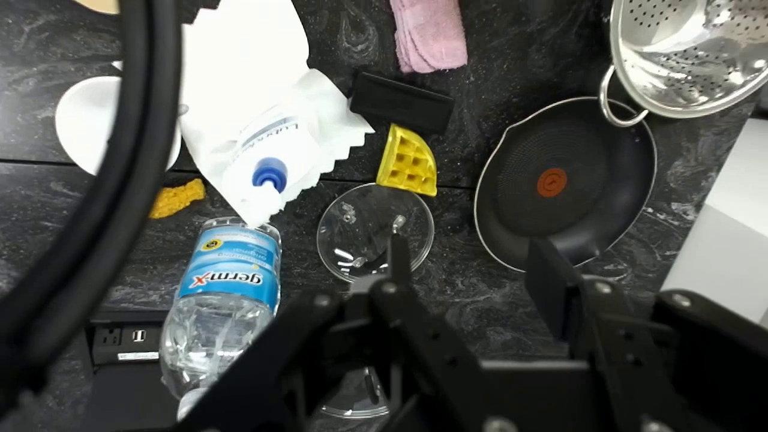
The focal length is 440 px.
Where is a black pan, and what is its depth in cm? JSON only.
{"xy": [539, 155], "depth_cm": 62.4}
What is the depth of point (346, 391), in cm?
77.3
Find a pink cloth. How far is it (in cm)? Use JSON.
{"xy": [429, 32], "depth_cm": 50.0}
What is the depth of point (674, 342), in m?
0.114
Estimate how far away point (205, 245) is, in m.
0.520
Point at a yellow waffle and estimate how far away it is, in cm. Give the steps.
Position in the image: (408, 161)
Endpoints: (405, 189), (419, 135)
Size in pixels = √((419 - 405)² + (189 - 135)²) = 56 px
Physical size ≈ 7.3 cm
Distance = focal length × physical size / size in pixels = 440 × 7.3 / 56 = 57.4 cm
